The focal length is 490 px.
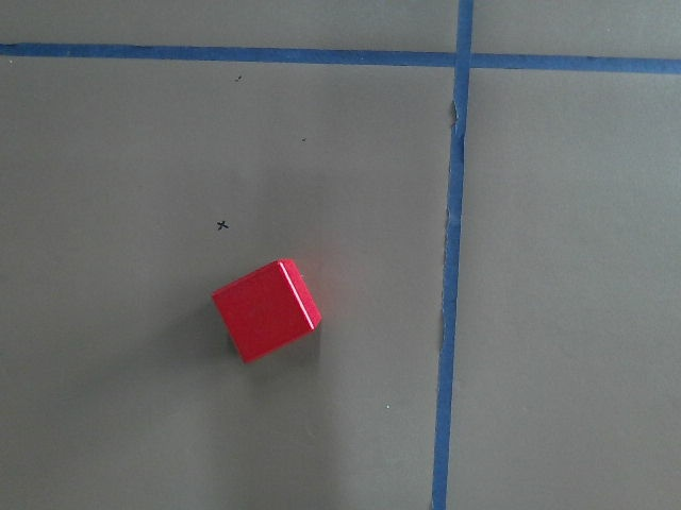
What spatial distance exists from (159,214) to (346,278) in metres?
0.143

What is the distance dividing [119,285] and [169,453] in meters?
0.128

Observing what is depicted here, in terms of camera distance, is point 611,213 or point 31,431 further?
point 31,431

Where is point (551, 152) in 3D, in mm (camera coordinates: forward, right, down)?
(340, 145, -70)

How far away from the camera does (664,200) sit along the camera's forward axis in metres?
0.336

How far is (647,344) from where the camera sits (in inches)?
13.33

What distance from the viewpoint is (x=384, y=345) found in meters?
0.348

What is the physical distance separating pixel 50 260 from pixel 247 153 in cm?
16.6

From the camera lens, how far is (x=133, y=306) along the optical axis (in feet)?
1.175

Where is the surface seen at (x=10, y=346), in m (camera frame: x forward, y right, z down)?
(0.364, -0.246, 0.070)

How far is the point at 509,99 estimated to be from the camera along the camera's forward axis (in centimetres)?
34.1

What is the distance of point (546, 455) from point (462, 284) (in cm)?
13.3

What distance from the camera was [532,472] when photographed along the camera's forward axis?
0.344m

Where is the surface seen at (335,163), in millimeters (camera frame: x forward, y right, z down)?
(348, -4, -64)

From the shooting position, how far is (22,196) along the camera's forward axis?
0.362m

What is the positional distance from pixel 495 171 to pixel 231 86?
0.643 ft

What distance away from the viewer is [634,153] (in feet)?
1.106

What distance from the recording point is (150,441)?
1.176 feet

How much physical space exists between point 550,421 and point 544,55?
0.254 metres
